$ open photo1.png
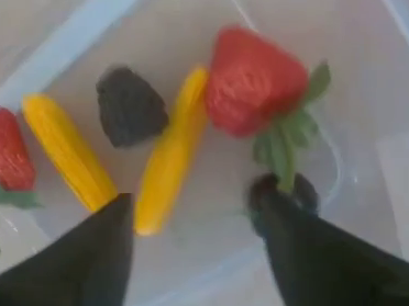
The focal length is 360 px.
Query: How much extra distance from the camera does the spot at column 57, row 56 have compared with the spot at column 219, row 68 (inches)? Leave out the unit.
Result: 1.0
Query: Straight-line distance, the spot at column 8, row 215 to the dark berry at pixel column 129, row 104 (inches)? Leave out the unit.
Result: 3.2
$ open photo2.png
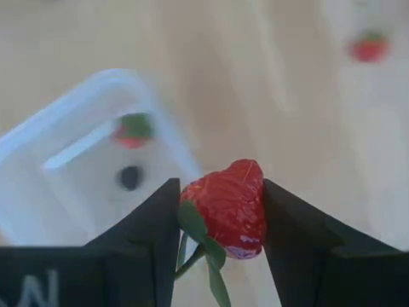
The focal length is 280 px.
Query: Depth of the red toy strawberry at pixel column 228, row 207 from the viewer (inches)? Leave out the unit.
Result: 3.4
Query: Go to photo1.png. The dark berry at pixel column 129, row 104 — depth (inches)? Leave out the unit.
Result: 4.6
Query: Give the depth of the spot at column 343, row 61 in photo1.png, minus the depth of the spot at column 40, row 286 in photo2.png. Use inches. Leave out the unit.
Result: 4.0
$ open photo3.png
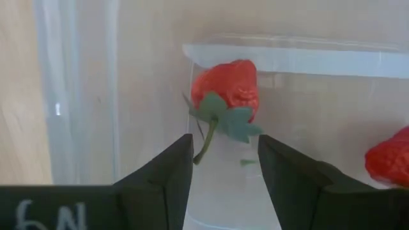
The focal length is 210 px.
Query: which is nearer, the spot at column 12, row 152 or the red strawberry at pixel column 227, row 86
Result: red strawberry at pixel column 227, row 86
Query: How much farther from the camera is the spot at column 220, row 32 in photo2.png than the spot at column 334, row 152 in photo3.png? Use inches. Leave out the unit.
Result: 5.5
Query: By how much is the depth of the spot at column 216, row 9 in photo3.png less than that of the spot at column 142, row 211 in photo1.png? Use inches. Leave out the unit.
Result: 1.0
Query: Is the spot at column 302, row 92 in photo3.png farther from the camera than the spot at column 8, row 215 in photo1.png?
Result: no
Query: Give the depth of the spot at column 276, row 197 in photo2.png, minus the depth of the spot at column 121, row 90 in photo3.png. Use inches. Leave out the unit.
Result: -1.1
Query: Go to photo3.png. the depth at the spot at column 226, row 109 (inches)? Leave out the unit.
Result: 4.1
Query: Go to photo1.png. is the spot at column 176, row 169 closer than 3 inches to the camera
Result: no
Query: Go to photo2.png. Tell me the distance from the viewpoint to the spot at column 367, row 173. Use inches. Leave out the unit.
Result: 11.7
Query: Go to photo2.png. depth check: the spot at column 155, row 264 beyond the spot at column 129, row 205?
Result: no
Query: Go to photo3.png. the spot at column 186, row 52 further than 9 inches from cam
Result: no
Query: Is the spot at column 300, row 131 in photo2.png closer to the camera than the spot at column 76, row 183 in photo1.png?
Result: no
